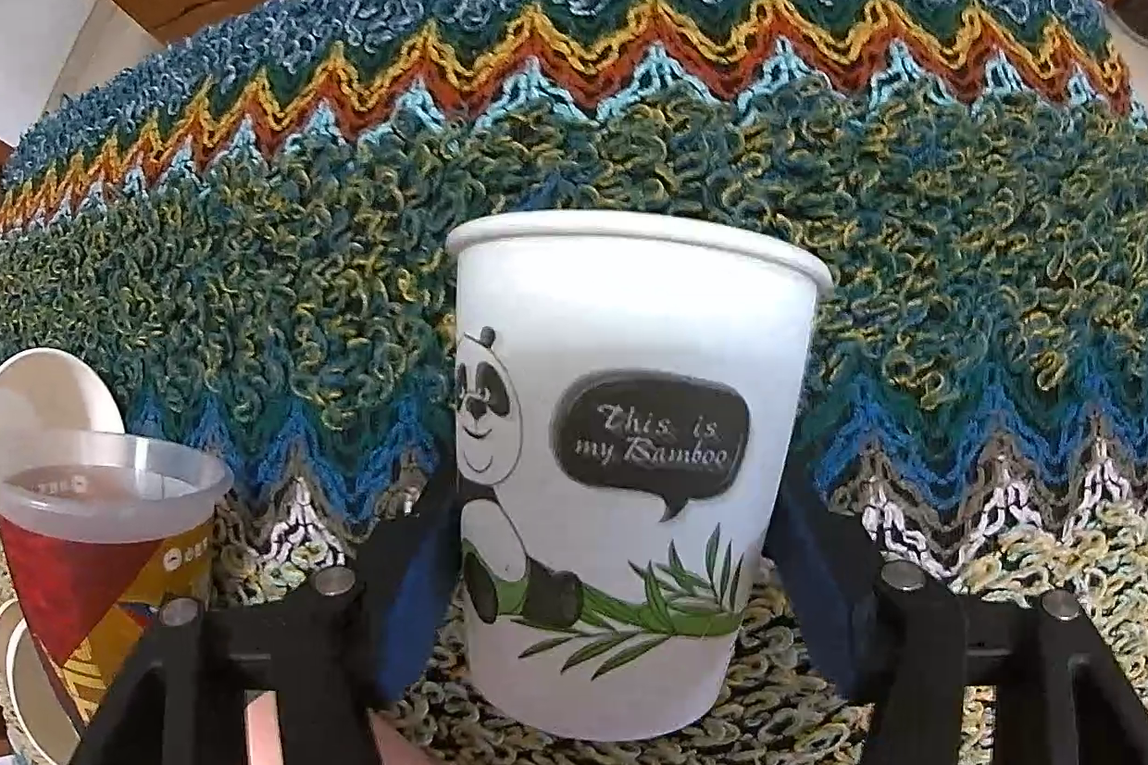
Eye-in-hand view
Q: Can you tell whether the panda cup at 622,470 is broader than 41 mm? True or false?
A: True.
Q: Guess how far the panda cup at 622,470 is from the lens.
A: 0.077 m.
